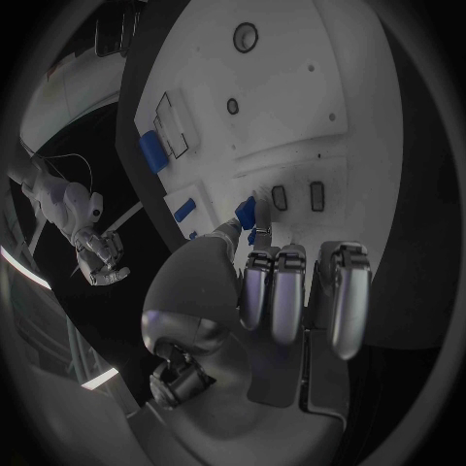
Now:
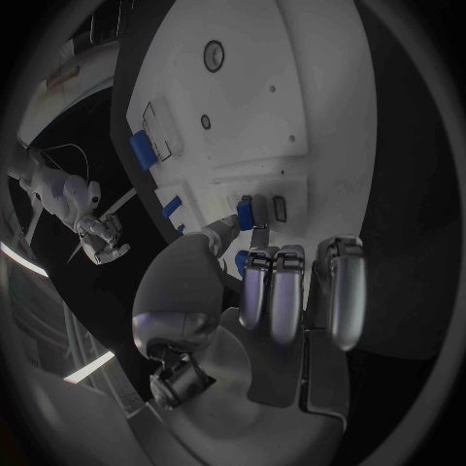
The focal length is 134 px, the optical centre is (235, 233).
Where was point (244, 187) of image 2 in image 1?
[275, 177]
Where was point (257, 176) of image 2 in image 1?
[291, 162]
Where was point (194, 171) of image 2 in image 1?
[212, 168]
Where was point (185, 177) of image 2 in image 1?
[201, 176]
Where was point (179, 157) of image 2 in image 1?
[194, 154]
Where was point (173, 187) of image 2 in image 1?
[186, 190]
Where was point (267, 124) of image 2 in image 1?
[305, 103]
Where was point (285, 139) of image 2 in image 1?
[325, 118]
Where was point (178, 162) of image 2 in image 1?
[193, 161]
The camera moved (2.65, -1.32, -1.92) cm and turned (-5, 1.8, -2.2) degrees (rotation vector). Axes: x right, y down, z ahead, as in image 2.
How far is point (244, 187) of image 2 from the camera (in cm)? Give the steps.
Same point in image 1: (275, 177)
Lens distortion: too large to triangulate
Depth ≈ 13.2 cm
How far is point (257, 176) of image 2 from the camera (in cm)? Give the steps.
Same point in image 1: (291, 162)
Lens distortion: too large to triangulate
Depth ≈ 12.1 cm
